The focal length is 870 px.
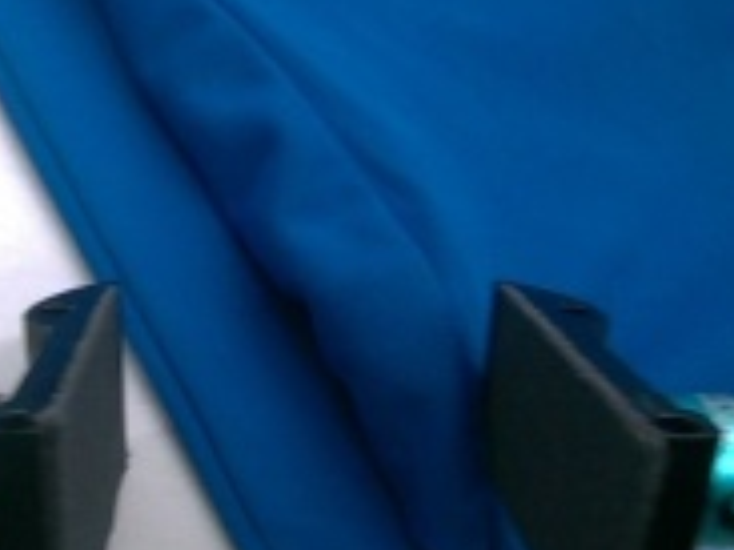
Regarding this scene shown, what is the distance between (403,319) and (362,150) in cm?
3.1

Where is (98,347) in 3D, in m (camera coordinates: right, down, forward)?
(-0.026, 0.007, 0.083)

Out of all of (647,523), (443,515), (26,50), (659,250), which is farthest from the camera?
(659,250)

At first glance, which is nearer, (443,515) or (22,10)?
(443,515)

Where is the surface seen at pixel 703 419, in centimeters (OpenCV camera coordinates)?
(2.7, 1.2, 7.6)

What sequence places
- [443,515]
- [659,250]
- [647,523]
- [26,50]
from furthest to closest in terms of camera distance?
[659,250] → [26,50] → [443,515] → [647,523]

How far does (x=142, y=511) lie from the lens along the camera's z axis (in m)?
0.103

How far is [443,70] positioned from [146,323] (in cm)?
7.5

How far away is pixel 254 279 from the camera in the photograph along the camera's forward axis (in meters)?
0.114

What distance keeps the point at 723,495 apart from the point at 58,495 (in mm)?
57

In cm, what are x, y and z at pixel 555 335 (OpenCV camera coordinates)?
(1.8, 0.6, 9.0)

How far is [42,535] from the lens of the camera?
0.066m

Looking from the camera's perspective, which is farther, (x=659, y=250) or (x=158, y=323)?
(x=659, y=250)

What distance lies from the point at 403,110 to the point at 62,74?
0.052m

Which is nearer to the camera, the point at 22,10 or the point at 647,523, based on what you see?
the point at 647,523

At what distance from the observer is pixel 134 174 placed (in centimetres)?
11.5

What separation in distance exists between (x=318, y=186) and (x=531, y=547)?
52 millimetres

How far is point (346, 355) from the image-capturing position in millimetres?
105

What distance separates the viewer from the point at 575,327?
0.094 m

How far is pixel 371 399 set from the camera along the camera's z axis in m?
0.104

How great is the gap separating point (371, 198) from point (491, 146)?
1.50 inches

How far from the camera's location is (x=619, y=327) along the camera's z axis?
137 millimetres

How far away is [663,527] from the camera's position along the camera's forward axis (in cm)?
7.5
